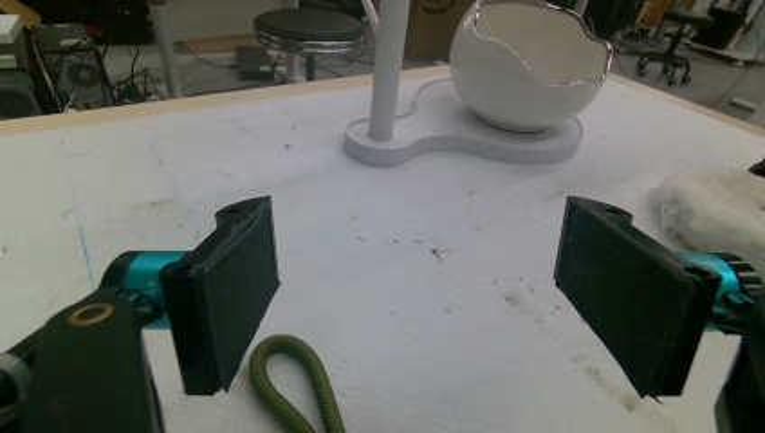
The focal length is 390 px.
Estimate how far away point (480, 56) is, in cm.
31.2
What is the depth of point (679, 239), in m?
0.279
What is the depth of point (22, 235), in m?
0.213
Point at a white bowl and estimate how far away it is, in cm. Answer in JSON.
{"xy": [549, 62], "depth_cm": 36.6}
